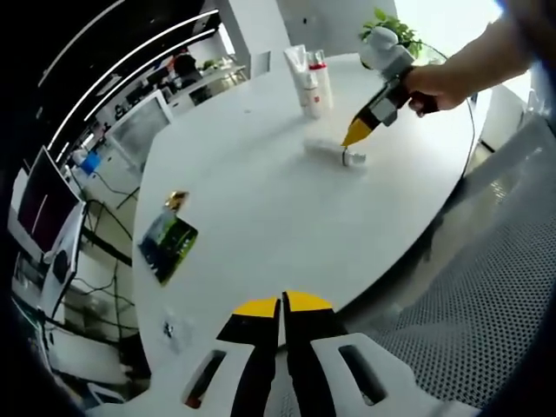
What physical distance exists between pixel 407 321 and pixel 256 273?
188 mm

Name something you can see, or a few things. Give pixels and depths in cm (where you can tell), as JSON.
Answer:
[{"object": "potted plant", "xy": [395, 31]}, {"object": "dark green packet", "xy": [168, 243], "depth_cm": 28.3}]

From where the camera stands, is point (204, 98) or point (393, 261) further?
point (204, 98)

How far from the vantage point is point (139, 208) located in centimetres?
39.8

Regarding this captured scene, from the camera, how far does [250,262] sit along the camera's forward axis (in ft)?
0.749

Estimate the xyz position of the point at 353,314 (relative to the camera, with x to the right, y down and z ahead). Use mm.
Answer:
(76, 112, 161)

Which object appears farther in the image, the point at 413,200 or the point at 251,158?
the point at 251,158

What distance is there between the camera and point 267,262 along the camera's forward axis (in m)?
0.223

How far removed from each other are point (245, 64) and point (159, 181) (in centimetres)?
282.4

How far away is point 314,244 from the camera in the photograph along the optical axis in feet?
0.725

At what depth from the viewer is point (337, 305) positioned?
6.74 inches

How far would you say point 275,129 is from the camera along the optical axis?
16.31 inches

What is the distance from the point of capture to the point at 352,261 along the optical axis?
19.5 cm

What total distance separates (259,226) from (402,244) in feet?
0.637

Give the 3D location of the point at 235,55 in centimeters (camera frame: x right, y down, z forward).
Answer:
(-75.9, -256.6, 222.7)

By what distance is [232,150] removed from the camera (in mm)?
407

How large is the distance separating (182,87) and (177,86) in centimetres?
36.9

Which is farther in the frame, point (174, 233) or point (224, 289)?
point (174, 233)
